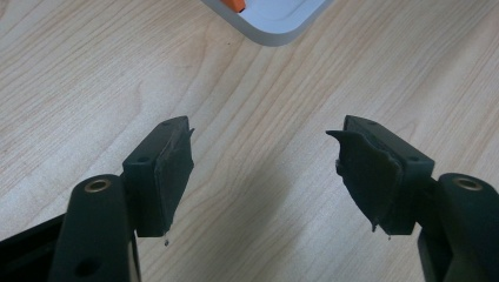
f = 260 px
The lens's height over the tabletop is 137 millimeters.
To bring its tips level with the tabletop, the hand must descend 35 millimeters.
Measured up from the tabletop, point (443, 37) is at 0 millimeters.
